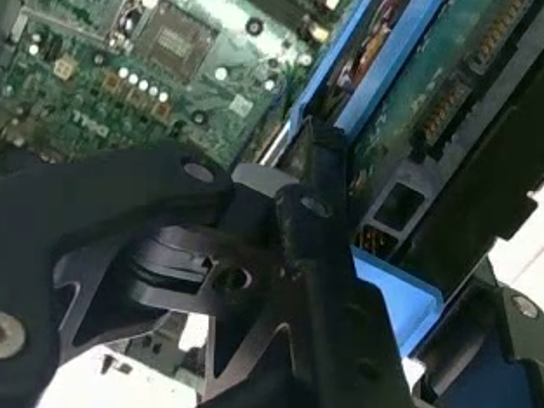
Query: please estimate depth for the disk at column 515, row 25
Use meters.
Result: 0.115
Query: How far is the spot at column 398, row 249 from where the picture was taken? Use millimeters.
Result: 133
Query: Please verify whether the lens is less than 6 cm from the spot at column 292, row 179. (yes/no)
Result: No.
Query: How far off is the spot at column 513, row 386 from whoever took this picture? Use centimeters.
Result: 10.3
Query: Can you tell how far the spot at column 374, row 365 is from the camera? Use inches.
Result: 3.3
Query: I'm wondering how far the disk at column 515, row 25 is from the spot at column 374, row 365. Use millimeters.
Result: 66
